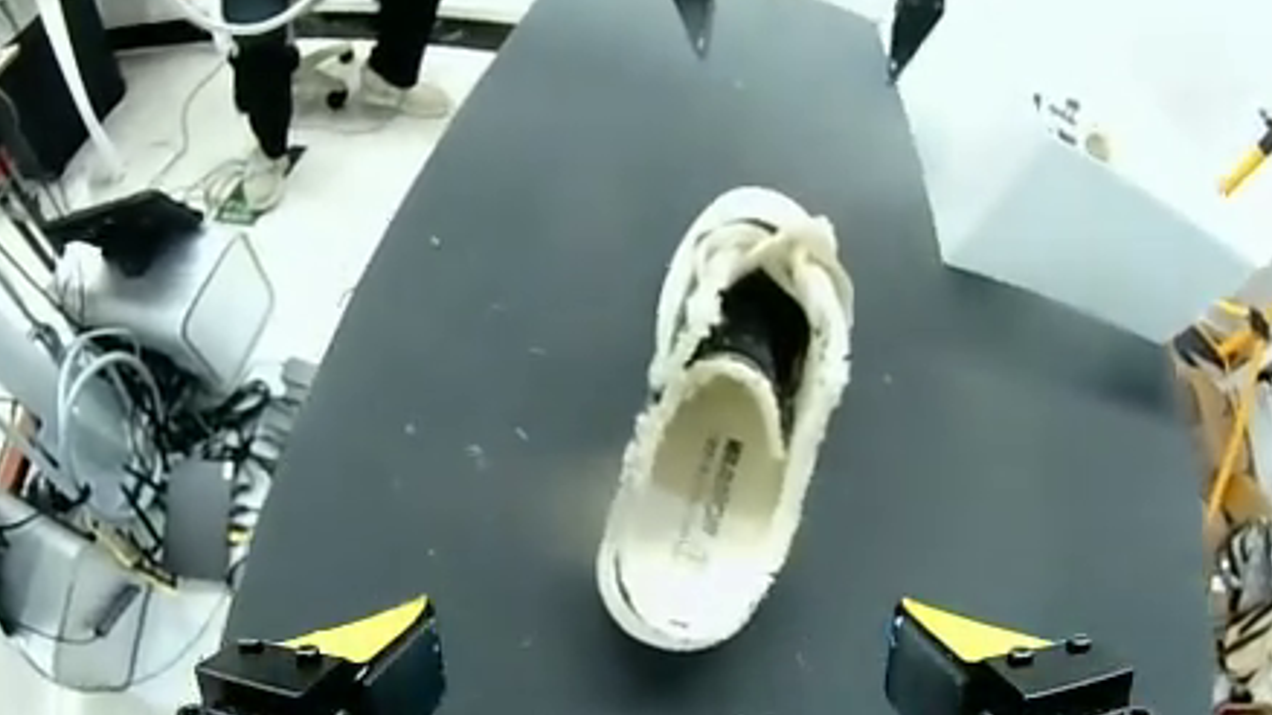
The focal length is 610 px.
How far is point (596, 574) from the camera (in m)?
0.281
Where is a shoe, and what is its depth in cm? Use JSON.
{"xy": [756, 312], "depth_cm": 28.7}
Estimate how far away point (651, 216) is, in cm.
38.8
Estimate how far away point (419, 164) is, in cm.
131.4
